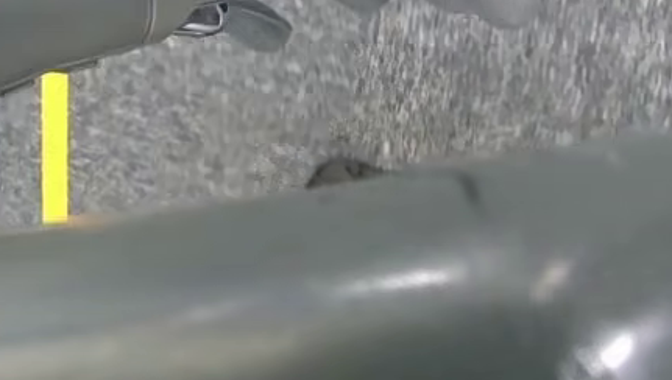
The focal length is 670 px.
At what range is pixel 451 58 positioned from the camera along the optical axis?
20.5 cm

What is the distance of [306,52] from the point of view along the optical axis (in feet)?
0.729

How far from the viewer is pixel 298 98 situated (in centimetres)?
22.8

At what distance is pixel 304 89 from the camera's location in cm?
22.7

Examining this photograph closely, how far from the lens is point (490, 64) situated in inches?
7.88

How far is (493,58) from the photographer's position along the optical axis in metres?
0.200

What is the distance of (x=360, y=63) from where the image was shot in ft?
0.709
